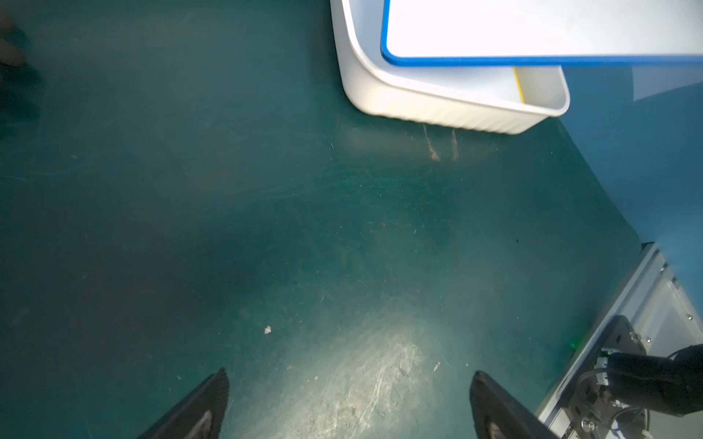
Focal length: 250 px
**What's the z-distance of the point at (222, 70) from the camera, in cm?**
I'd estimate 27 cm.

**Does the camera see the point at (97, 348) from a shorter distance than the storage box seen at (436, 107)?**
Yes

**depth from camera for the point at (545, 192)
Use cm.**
It's 40 cm away.

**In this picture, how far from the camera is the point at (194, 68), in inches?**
Somewhere near 10 in.

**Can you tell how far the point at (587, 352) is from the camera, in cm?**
Approximately 35 cm.

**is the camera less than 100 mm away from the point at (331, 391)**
No

